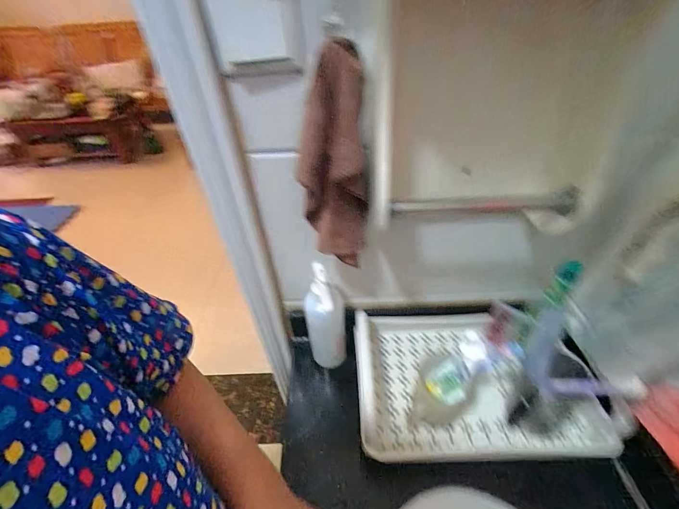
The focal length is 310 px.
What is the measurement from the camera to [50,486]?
0.161 meters

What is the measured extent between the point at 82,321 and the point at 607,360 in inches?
21.35

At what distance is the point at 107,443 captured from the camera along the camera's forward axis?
0.191m

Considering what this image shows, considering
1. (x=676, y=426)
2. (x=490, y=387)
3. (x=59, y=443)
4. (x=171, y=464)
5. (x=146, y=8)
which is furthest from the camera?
(x=490, y=387)

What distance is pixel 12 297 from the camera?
18.1 cm

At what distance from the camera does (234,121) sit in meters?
0.364

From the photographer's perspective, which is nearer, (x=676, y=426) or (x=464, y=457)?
(x=676, y=426)

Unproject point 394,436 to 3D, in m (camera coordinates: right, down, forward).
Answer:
(0.083, 0.276, 0.469)

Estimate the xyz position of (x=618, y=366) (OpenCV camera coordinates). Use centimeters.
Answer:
(32.7, 13.2, 36.4)

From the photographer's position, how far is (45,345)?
0.184 metres

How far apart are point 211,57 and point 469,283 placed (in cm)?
51.0

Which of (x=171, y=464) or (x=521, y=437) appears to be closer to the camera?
(x=171, y=464)

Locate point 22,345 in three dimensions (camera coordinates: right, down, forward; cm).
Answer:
(-17.9, 5.2, 17.5)

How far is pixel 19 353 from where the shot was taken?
174 millimetres

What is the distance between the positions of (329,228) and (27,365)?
31.5 cm

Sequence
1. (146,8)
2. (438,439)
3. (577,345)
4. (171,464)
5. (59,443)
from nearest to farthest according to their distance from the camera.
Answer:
(59,443)
(171,464)
(146,8)
(577,345)
(438,439)

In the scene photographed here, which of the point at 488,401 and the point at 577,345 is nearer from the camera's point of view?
the point at 577,345

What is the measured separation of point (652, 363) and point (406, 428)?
314 mm

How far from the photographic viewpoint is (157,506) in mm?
200

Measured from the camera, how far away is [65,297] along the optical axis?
0.215 m

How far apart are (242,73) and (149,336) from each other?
289 mm

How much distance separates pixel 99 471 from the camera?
0.183 meters

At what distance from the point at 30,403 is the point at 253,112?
0.323 metres
